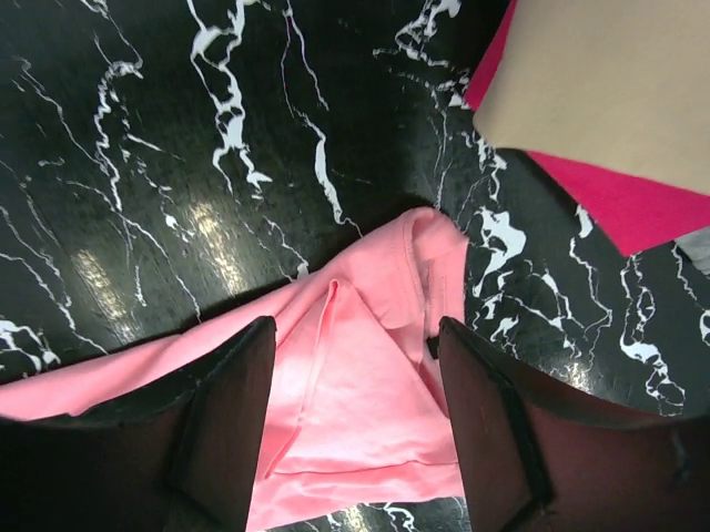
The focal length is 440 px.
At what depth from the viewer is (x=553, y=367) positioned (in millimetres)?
304

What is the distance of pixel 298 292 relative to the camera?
0.259 meters

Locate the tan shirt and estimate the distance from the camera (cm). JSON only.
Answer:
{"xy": [599, 78], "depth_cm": 15.3}

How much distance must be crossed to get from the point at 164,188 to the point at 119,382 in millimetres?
134

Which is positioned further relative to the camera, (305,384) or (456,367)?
(305,384)

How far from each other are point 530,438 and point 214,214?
0.220 m

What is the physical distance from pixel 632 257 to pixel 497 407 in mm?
239

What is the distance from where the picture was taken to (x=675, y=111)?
15.5 cm

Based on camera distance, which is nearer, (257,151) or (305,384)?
(257,151)

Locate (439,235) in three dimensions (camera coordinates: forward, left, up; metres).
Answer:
(0.245, -0.045, 0.020)

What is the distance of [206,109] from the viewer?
22.7 centimetres

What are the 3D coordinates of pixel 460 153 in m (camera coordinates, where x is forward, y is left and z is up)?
(0.242, -0.057, 0.066)

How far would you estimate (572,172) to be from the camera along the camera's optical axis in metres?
0.218

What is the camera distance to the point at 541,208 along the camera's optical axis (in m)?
0.257

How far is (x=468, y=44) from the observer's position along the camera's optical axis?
0.221 m

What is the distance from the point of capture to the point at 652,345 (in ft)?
0.988

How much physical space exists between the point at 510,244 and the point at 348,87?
132 millimetres

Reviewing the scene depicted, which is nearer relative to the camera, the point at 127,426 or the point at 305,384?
the point at 127,426
